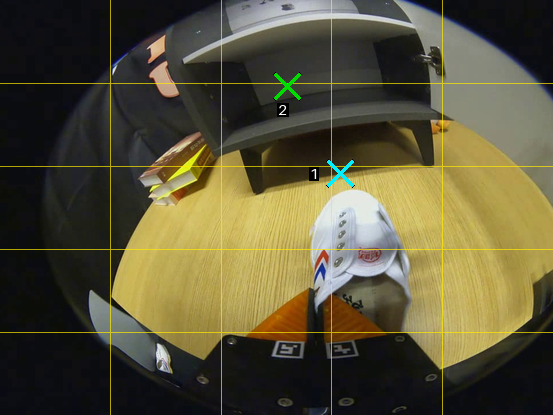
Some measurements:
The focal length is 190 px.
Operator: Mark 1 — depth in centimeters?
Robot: 31.6 cm
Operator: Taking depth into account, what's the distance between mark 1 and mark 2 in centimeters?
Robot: 37.1 cm
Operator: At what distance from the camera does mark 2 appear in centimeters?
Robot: 44.3 cm
